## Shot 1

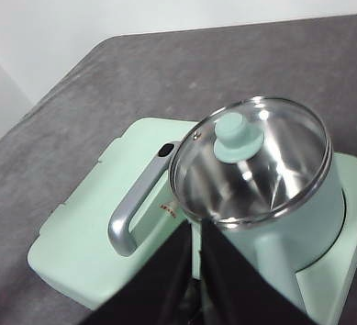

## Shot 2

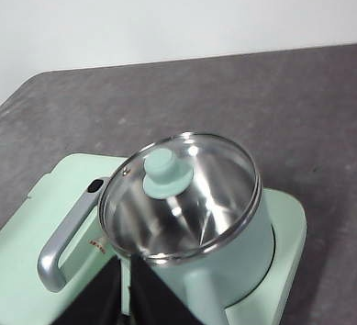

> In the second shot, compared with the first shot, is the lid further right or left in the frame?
left
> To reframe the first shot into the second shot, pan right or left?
right
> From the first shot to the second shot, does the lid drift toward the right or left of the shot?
left
